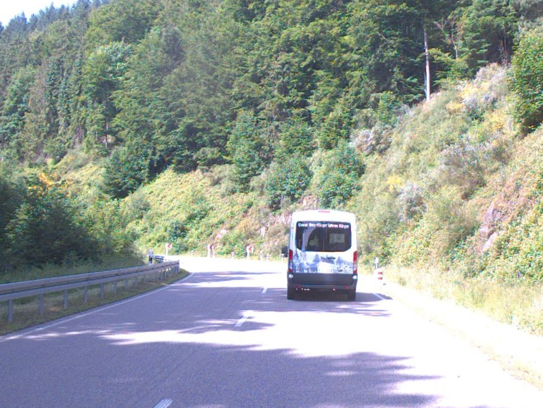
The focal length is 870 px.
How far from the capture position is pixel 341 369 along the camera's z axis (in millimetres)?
10831

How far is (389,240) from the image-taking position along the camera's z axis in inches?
2168

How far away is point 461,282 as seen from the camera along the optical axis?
90.5ft

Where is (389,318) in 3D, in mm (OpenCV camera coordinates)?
(2498, 2322, 18278)

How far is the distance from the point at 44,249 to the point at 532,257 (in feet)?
84.1

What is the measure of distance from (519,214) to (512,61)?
13.3 m

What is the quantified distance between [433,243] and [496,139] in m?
6.83

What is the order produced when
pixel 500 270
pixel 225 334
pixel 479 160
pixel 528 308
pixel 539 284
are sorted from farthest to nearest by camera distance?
pixel 479 160
pixel 500 270
pixel 539 284
pixel 528 308
pixel 225 334

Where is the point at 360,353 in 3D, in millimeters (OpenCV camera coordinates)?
(1282, 2053, 12420)

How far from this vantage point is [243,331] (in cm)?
1557

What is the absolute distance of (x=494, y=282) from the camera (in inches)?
984

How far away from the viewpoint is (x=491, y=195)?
3539 centimetres

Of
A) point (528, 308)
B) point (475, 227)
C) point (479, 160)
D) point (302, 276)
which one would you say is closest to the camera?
point (528, 308)

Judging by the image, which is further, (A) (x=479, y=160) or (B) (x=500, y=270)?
(A) (x=479, y=160)

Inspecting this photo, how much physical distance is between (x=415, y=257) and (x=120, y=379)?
33.3 m

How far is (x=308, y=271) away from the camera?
23.7 meters

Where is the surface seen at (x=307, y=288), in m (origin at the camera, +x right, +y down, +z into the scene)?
(0.99, 2.20, 23.66)

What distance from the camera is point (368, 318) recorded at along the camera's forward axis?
1875cm

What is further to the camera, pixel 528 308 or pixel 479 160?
pixel 479 160

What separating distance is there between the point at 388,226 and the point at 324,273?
33.7 m

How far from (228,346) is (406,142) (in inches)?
2400

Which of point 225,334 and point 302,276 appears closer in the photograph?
point 225,334

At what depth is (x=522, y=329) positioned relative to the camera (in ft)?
53.3
